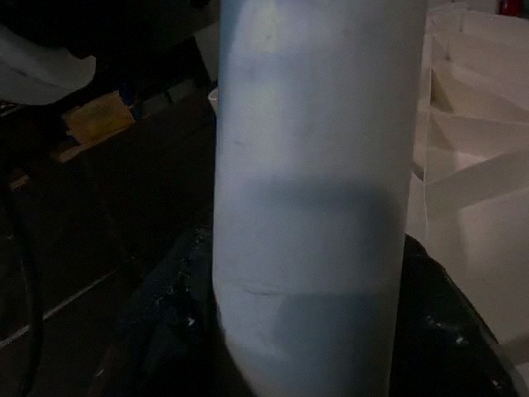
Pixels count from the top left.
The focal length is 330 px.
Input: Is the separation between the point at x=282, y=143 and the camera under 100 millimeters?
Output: yep
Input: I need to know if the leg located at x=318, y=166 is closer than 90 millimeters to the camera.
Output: yep
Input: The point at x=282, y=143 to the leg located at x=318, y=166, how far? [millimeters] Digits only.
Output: 8
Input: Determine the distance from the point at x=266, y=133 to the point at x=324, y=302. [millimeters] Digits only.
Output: 34
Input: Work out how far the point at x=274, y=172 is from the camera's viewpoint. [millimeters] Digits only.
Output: 61
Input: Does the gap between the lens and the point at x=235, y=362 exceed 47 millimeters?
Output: yep
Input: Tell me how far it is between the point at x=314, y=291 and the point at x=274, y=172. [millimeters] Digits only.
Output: 24
